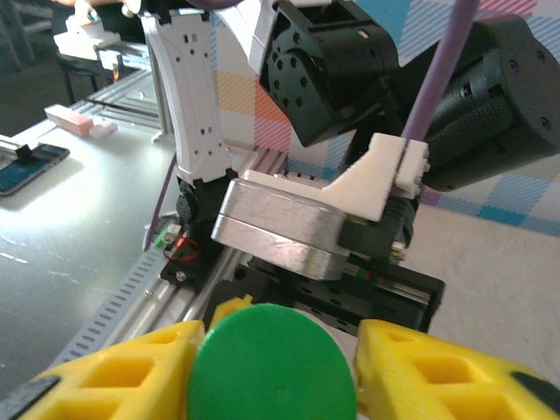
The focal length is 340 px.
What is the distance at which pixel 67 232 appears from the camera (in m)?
0.573

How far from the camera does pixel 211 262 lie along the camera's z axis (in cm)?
53.2

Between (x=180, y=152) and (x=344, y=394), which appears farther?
(x=180, y=152)

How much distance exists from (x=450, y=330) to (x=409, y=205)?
45.2 centimetres

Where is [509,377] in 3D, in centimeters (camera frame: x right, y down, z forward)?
(4.2, 3.0, 6.2)

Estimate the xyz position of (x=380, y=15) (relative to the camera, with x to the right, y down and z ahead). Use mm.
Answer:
(173, -325, 565)

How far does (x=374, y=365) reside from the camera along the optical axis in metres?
0.079

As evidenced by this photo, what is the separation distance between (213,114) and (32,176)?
462 millimetres

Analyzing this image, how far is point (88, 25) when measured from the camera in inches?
43.12

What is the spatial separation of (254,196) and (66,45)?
4.375 feet

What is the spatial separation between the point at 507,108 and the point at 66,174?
0.756 meters

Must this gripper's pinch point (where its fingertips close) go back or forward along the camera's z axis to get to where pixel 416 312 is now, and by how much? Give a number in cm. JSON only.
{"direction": "forward", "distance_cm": 5.2}

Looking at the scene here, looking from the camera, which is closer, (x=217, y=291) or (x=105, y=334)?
(x=217, y=291)

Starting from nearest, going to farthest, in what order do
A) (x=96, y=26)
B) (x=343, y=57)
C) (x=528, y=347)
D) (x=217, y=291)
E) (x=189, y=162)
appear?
(x=217, y=291) < (x=343, y=57) < (x=189, y=162) < (x=528, y=347) < (x=96, y=26)

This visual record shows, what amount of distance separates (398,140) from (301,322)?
6.7 cm

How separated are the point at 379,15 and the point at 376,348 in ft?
2.037

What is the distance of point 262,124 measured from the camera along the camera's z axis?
30.30 inches

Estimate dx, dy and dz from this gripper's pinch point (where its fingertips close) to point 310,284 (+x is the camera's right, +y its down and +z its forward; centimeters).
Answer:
(1.6, 0.1, 7.8)

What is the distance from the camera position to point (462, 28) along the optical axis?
10.2cm

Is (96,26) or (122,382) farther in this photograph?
(96,26)

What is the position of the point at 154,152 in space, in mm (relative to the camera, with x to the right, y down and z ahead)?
(-272, -131, 767)

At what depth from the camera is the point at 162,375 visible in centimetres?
6.4

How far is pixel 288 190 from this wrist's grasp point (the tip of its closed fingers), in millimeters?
49

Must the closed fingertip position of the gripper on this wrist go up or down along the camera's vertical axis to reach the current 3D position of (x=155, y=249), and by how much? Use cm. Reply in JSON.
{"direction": "down", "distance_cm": 2.7}

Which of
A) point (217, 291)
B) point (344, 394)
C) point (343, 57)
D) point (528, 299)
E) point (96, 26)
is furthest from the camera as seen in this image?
point (96, 26)

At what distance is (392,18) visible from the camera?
0.563 m

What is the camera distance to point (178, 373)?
0.230ft
